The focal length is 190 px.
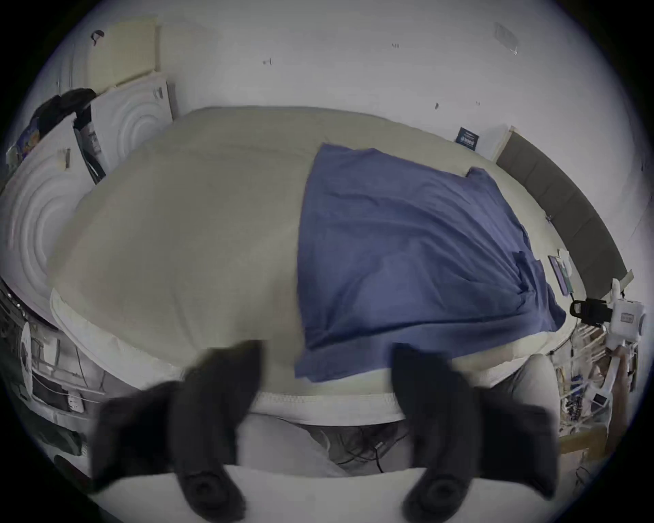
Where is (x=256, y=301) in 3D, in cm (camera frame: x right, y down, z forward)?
(-8.2, 4.6, 21.1)

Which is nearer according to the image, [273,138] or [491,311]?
[491,311]

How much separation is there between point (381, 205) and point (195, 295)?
31.5cm

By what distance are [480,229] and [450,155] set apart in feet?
1.72

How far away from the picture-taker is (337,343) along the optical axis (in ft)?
0.65

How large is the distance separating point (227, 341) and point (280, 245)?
13.9cm

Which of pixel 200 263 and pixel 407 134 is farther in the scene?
pixel 407 134

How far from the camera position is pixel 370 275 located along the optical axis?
0.24 meters

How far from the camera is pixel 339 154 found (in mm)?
405

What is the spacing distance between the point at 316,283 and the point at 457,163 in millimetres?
769

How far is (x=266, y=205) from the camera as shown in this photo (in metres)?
0.29

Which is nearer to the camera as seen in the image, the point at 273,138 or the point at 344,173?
the point at 344,173

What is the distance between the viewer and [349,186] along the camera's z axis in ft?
1.11

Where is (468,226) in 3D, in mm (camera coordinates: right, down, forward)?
(299, -77, 337)

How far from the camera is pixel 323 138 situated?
484 mm

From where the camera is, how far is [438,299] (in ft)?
0.79

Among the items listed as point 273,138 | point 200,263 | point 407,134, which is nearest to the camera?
point 200,263

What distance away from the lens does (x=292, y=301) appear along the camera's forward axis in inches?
8.59

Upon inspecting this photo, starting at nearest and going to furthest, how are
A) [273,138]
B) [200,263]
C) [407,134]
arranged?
[200,263] → [273,138] → [407,134]

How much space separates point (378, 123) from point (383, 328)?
910 mm

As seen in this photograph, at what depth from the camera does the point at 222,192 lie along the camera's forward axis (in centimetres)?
29.9

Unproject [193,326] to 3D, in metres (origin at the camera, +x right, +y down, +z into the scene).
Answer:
(-0.158, 0.075, 0.185)

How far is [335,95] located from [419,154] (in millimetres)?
647
